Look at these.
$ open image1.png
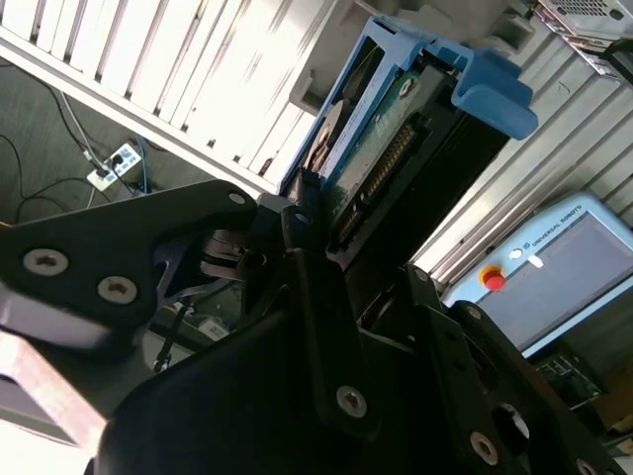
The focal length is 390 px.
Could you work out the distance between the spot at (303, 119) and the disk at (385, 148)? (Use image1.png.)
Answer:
The distance separating the spot at (303, 119) and the disk at (385, 148) is roughly 42.6cm.
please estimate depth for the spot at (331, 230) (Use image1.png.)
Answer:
The estimated depth of the spot at (331, 230) from the camera is 12.8cm.
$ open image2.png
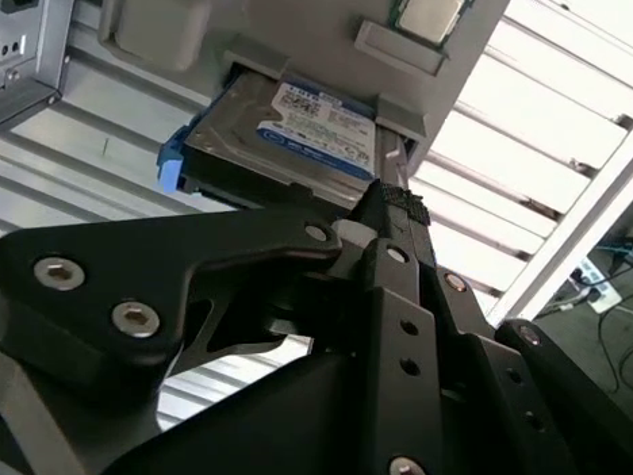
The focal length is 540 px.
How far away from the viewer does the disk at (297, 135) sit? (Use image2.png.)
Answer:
By my estimate, the disk at (297, 135) is 26.4cm from the camera.
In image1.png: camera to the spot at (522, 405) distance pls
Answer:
The photo places the spot at (522, 405) at a depth of 9.6cm.
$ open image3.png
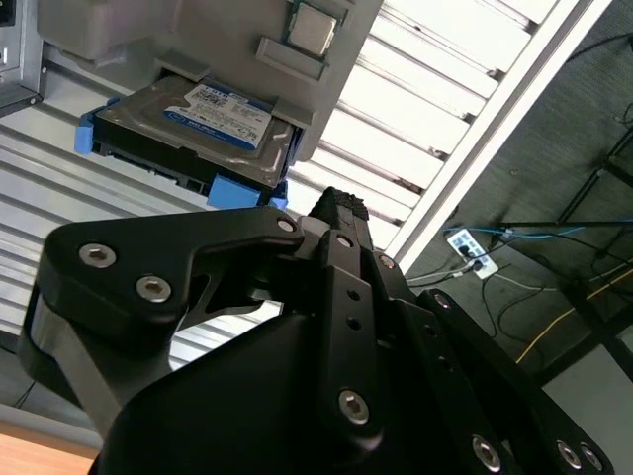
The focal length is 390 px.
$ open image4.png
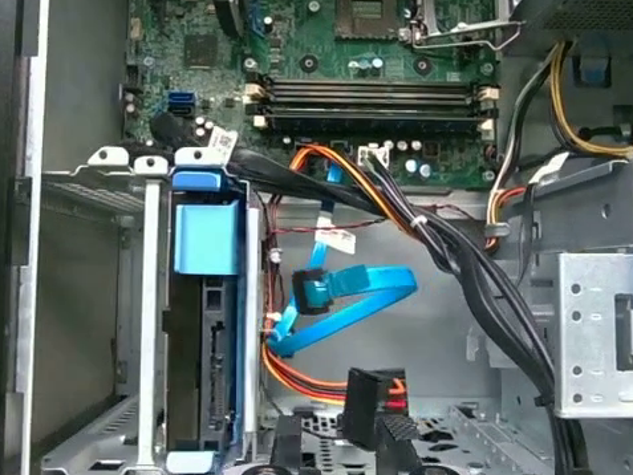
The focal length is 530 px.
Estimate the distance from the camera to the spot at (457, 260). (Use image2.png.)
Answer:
The spot at (457, 260) has a depth from the camera of 41.5cm.
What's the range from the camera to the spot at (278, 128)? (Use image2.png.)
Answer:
By my estimate, the spot at (278, 128) is 26.1cm from the camera.
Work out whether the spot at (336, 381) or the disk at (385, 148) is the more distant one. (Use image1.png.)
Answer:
Looking at the spot at (336, 381) and the disk at (385, 148), the one further back is the disk at (385, 148).
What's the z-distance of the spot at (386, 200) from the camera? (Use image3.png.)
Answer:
The depth of the spot at (386, 200) is 39.4cm.
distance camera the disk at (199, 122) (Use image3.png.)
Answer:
Relative to the camera, the disk at (199, 122) sits at a depth of 24.3cm.
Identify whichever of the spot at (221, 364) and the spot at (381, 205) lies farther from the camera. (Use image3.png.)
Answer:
Seen from the camera, of the spot at (221, 364) and the spot at (381, 205) the further one is the spot at (381, 205).
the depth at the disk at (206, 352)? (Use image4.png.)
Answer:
The scene depth at the disk at (206, 352) is 19.9cm.
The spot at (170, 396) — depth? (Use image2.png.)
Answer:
The photo places the spot at (170, 396) at a depth of 52.5cm.
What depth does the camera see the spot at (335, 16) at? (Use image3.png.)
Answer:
From where the picture was taken, the spot at (335, 16) is about 29.3cm away.
